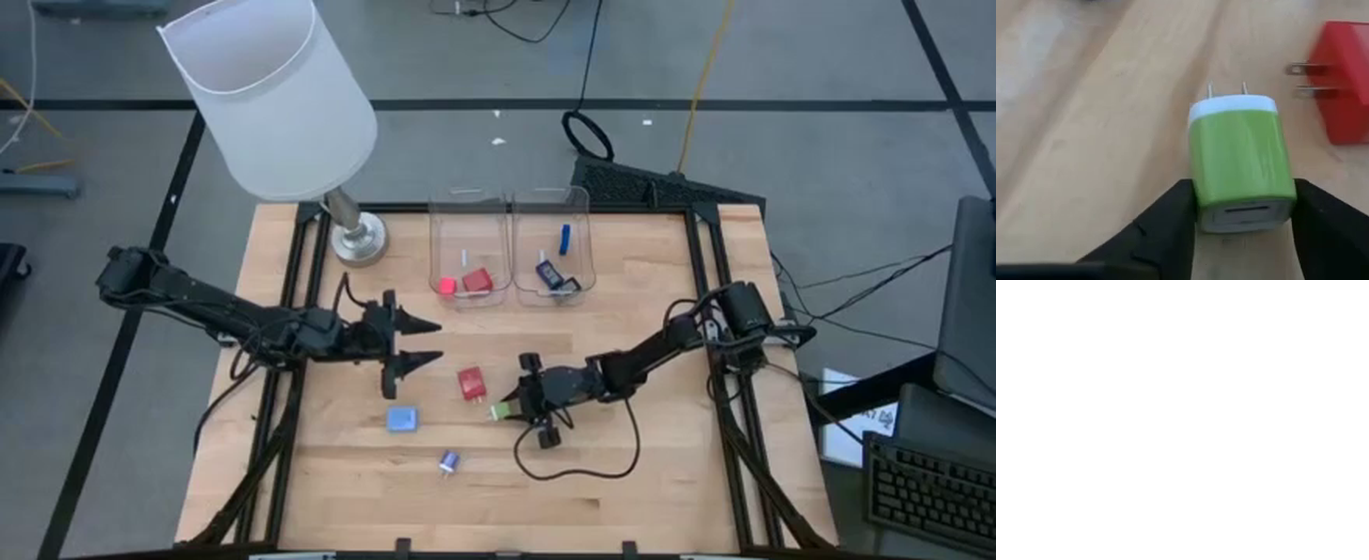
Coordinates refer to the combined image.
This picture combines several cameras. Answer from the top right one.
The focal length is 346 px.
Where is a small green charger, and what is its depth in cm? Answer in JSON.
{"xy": [1239, 158], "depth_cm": 9.3}
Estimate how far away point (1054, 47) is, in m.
0.15
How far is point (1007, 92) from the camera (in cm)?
13.2
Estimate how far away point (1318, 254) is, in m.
0.08
